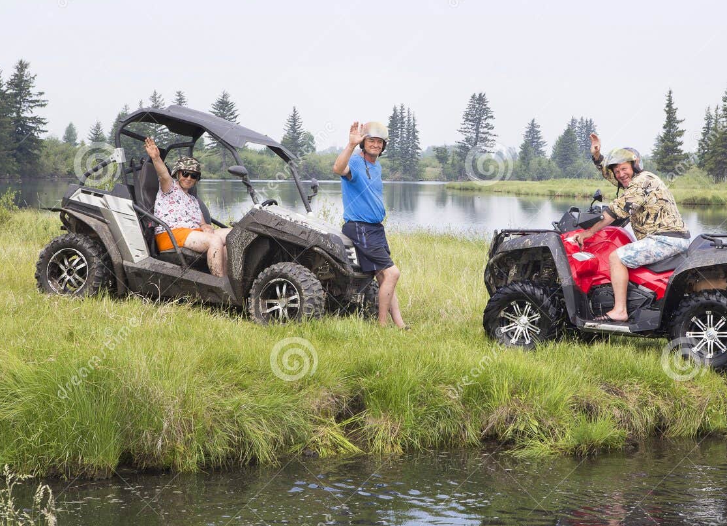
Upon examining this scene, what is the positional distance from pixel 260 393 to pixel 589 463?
8.74 feet

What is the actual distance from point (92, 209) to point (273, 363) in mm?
3754

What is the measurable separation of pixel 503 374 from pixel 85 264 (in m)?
5.04

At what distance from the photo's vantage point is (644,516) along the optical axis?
20.9ft

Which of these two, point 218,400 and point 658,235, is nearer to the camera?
point 218,400

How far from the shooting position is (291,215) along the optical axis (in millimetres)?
9870

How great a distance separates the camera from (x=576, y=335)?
9.80 metres

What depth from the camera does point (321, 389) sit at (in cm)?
787

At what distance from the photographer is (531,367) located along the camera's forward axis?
326 inches

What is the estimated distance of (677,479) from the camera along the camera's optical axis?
7184 mm

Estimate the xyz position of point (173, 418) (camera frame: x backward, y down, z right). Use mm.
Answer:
(-7118, 1146, -1401)

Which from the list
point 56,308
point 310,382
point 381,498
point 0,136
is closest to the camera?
point 381,498

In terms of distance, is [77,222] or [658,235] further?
[77,222]

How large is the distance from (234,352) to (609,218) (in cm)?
364

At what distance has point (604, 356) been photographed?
28.9 feet

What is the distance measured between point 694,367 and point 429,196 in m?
59.5

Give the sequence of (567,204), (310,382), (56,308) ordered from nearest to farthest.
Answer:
(310,382), (56,308), (567,204)

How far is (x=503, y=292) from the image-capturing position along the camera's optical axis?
9.58m

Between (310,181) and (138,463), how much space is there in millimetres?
4199

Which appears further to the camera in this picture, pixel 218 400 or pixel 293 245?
pixel 293 245

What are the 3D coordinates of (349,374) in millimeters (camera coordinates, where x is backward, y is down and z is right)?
(-8150, 942, -115)

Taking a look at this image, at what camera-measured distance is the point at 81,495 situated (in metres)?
6.49

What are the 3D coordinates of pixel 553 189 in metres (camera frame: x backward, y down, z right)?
(-73.75, -5.64, 14.60)
